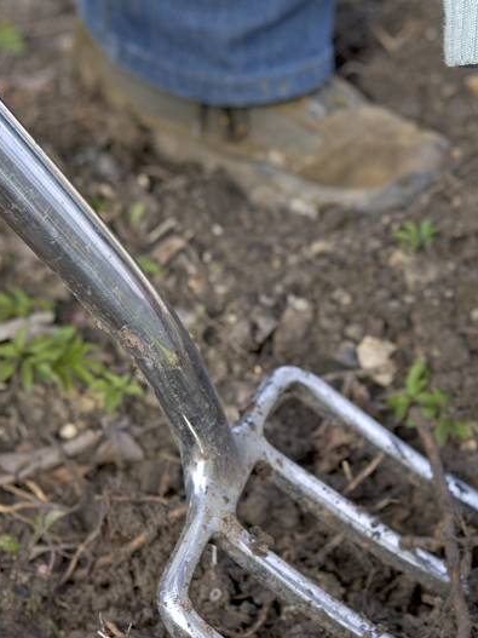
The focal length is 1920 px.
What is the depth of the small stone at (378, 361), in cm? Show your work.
Endpoints: (375, 336), (375, 383)
Physical size ≈ 2.4 cm
Size in the image = 383 - 336 = 47 px
Distance from the camera = focal length · physical size / size in the image = 1920 · 2.4 / 47 = 98.0 cm
